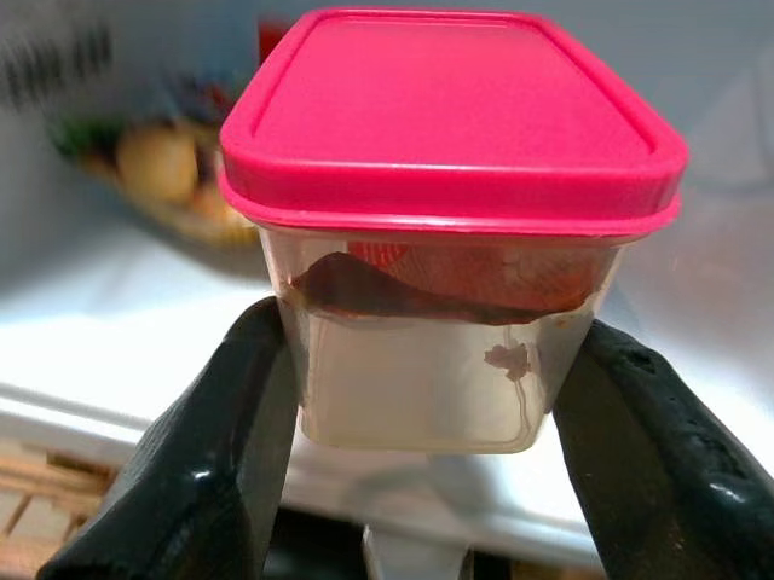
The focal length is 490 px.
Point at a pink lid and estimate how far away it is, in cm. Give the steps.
Pixel: (382, 120)
Opposite edges: (230, 115), (669, 127)
Span in the image = √((669 - 230)² + (127 - 115)²) = 439 px
True span ≈ 6.2 cm
Distance from the camera = focal length × true span / span in the image = 490 × 6.2 / 439 = 6.9 cm
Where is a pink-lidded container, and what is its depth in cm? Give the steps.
Pixel: (448, 174)
Opposite edges: (260, 226), (640, 236)
Span in the image = √((640 - 260)² + (236 - 226)²) = 380 px
True span ≈ 5.0 cm
Distance from the camera = focal length × true span / span in the image = 490 × 5.0 / 380 = 6.4 cm
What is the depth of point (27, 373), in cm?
15.0
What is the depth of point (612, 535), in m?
0.072
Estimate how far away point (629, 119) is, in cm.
7.4
